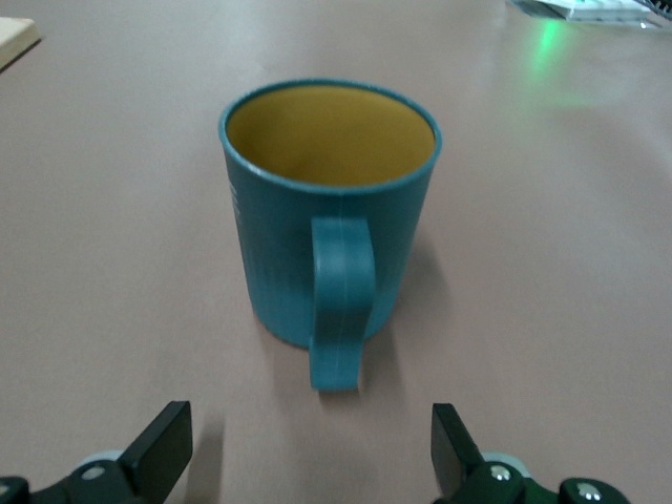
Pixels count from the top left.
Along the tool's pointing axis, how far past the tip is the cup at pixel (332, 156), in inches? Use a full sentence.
The axial distance from the jaws to the cup at pixel (332, 156) is 1.6 inches.

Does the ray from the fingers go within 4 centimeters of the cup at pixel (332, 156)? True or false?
False.

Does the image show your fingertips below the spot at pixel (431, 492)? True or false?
False.

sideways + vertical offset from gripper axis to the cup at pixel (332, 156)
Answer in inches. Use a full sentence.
The gripper should go 0.3 inches to the right and 4.2 inches up.

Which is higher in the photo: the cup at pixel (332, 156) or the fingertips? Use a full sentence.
In the photo, the cup at pixel (332, 156) appears higher than the fingertips.

